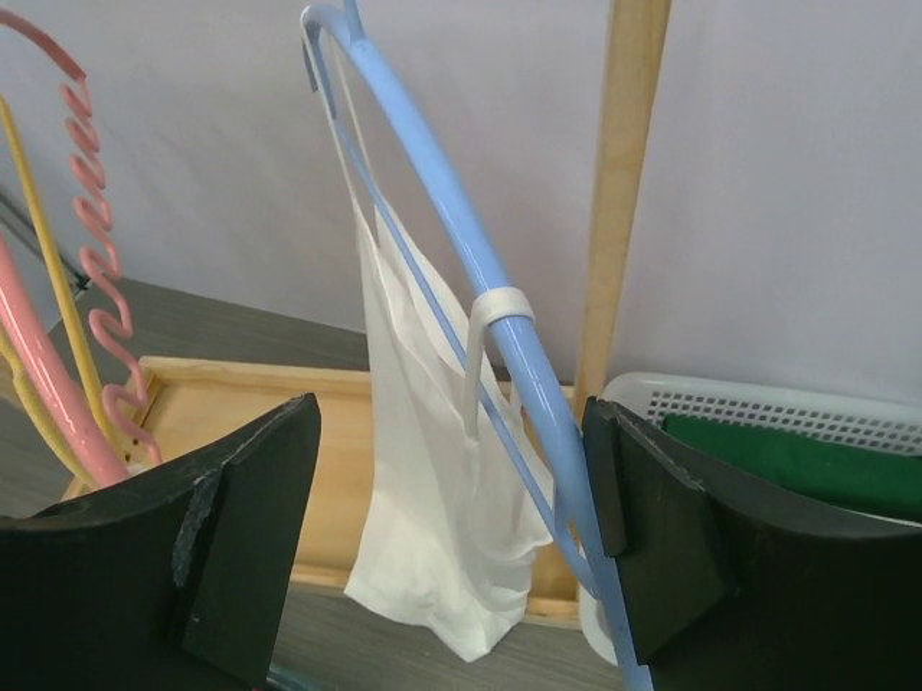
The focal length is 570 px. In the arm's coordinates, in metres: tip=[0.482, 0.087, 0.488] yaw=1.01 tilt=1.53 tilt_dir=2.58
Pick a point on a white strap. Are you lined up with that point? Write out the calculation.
White strap: at (497, 303)
Where the gripper would land if lowered straight down: (501, 673)
Gap right in the image ≈ 0.013 m
Gap up in the image ≈ 0.019 m
Image right, in the arm's axes = (cos(yaw), sin(yaw)) = (cos(1.01), sin(1.01)) = (0.532, 0.847)
Image up, in the arm's axes = (-sin(yaw), cos(yaw)) = (-0.847, 0.532)
Move = gap right * image right + gap up * image up = 0.013 * (0.532, 0.847) + 0.019 * (-0.847, 0.532) = (-0.009, 0.021) m
Target = tip + move = (0.482, 0.087) + (-0.009, 0.021) = (0.473, 0.108) m
Distance to move = sqrt((-0.009)^2 + 0.021^2) = 0.023 m
Lined up (within 0.02 m)? 0.023 >= 0.02, so no
